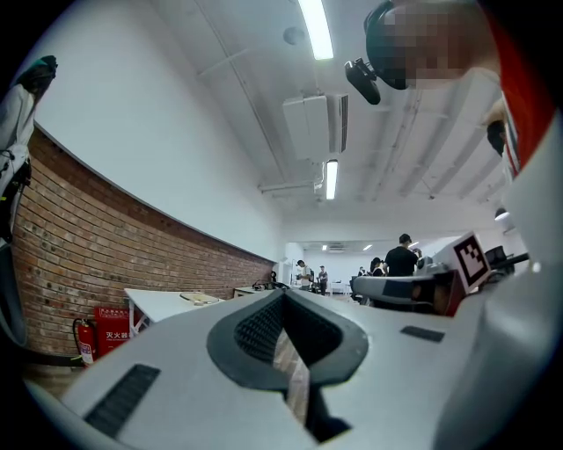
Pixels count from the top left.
From where this photo was taken, how far away is the spot @ (x=200, y=298)? Answer in a sentence.
Answer:
The camera sees the spot @ (x=200, y=298) at a depth of 0.91 m.
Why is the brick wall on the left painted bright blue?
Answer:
The brick wall isn't blue; its bricks are reddish-brown.
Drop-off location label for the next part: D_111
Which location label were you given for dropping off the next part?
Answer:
D_111
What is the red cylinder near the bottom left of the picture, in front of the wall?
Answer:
A fire extinguisher
Can you estimate how far the spot @ (x=200, y=298) is from the surface at (x=294, y=157)? Tell me briefly.
Answer:
Straight-line distance, the surface at (x=294, y=157) to the spot @ (x=200, y=298): 2.93 m.
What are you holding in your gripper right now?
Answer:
Nothing that I can see
